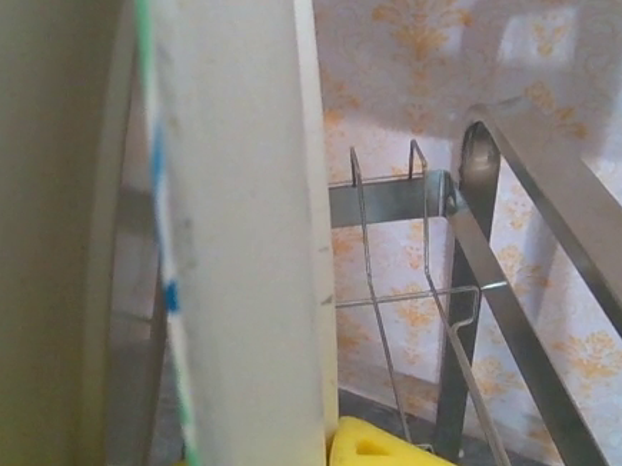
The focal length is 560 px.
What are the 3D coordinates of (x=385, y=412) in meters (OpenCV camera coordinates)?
(0.077, 0.188, 0.584)

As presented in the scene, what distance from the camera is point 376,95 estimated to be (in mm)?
375

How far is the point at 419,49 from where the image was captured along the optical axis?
13.46 inches

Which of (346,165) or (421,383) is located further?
(421,383)

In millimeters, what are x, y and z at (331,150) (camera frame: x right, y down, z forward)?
(15, -61, 420)

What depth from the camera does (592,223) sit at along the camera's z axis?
172 millimetres

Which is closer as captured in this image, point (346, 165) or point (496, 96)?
point (496, 96)

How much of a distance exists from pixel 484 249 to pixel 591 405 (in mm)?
272

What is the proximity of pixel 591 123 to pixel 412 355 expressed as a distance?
279 mm

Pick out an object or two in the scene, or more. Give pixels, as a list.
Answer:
- tine [365, 232]

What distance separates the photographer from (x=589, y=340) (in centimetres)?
41.8

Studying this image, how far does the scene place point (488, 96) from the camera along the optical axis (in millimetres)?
340

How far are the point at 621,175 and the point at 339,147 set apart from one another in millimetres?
184

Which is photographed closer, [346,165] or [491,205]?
[491,205]

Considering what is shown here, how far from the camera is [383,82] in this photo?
36.7cm

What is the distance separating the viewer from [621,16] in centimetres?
28.3

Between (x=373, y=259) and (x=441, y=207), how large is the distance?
168 millimetres

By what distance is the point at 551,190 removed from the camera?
188 millimetres
